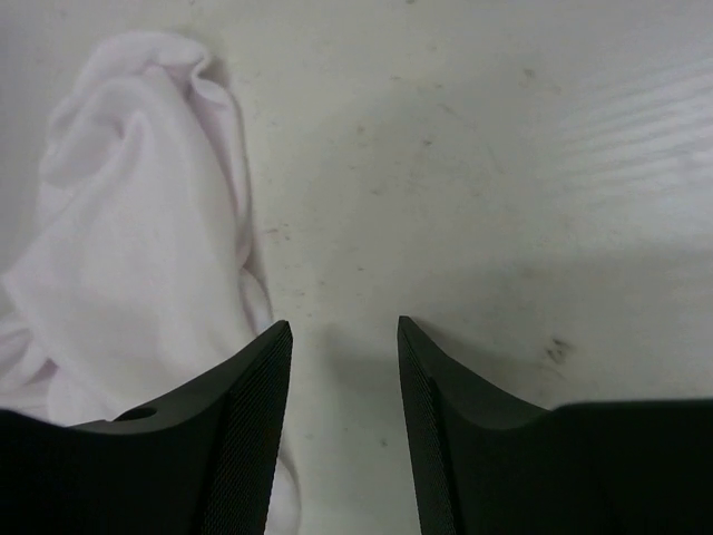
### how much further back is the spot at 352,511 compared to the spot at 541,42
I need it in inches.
2.0 inches

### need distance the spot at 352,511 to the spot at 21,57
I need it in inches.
14.1 inches

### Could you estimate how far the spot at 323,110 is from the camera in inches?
6.4 inches

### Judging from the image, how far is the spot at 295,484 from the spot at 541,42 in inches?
7.3 inches

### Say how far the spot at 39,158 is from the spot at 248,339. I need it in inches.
9.1 inches

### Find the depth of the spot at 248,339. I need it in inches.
7.3 inches

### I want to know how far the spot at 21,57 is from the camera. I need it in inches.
11.8 inches

